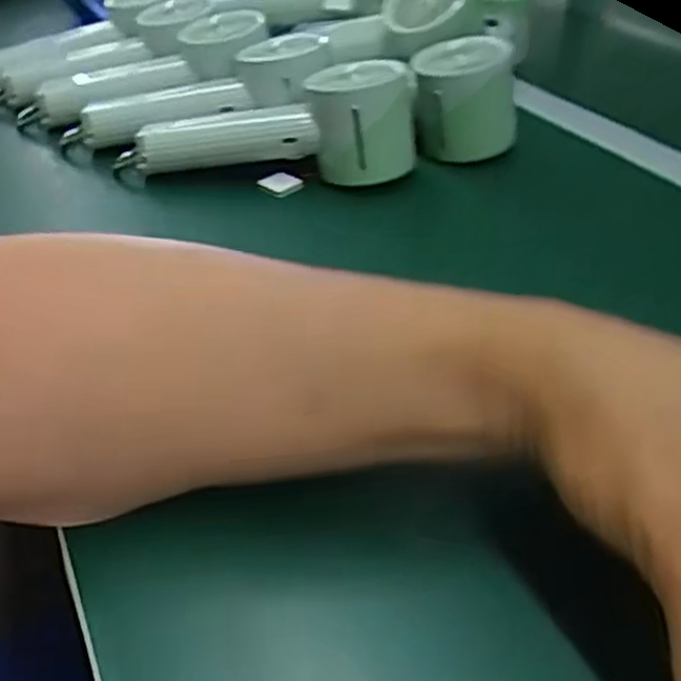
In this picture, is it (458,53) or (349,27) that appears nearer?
(458,53)

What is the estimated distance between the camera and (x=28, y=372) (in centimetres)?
23.4

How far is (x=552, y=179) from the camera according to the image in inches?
22.65

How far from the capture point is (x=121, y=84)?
0.53 metres

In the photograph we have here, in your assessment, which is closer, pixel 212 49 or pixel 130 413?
pixel 130 413

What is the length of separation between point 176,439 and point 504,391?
107mm

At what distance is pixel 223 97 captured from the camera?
1.597 feet

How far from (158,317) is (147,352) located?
1.2cm

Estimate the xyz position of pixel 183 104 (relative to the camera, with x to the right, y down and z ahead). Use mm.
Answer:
(-106, -158, 487)

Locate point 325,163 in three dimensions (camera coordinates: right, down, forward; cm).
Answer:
(-1.0, -11.3, 46.4)

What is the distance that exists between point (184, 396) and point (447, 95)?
11.71 inches

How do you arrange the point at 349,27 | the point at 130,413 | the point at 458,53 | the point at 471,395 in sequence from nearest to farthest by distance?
the point at 471,395
the point at 130,413
the point at 458,53
the point at 349,27

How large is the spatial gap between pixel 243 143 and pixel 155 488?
10.48 inches

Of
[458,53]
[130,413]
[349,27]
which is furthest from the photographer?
[349,27]

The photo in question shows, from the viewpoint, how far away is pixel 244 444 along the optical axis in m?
0.24

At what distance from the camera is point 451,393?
0.22 meters

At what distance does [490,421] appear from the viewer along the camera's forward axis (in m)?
0.22

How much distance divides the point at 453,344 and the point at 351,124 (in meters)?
0.26

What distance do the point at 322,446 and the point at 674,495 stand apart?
10.5 centimetres

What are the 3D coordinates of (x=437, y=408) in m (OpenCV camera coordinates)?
(0.030, 0.021, 0.223)

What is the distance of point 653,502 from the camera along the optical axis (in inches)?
7.13

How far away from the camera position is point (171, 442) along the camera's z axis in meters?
0.24
